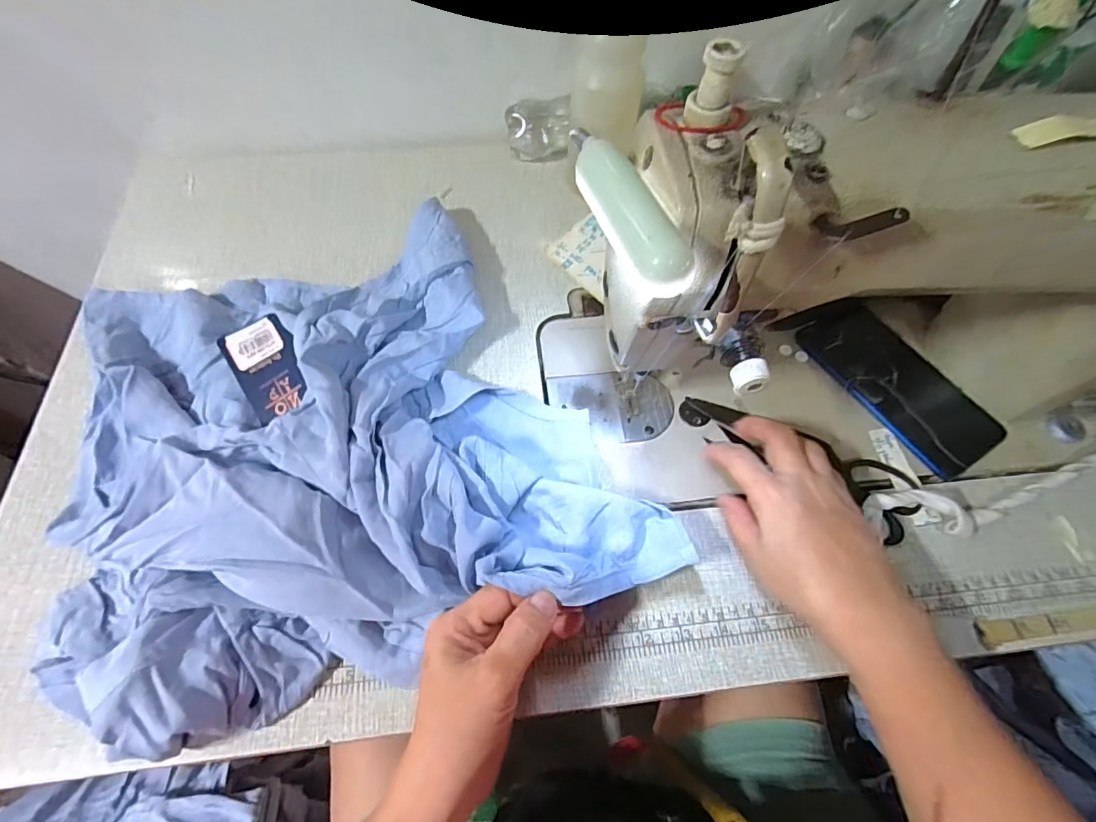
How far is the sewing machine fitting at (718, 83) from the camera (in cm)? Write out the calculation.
Edge pixels: (725, 37), (701, 130)
Real span across the view ≈ 3.9 cm
Apparent span = √((725 − 701)² + (130 − 37)²) = 96 px
Focal length ≈ 510 px
Distance from the camera = focal length × real span / apparent span = 510 × 3.9 / 96 = 20.7 cm
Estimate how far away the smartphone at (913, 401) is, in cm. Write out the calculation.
Edge pixels: (815, 309), (977, 462)
Real span across the view ≈ 17.9 cm
Apparent span = √((977 − 815)² + (462 − 309)²) = 223 px
Distance from the camera = focal length × real span / apparent span = 510 × 17.9 / 223 = 40.9 cm
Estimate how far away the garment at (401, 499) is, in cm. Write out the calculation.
Edge pixels: (49, 701), (680, 519)
Real span across the view ≈ 46.2 cm
Apparent span = √((680 − 49)² + (701 − 519)²) = 657 px
Distance from the camera = focal length × real span / apparent span = 510 × 46.2 / 657 = 35.9 cm
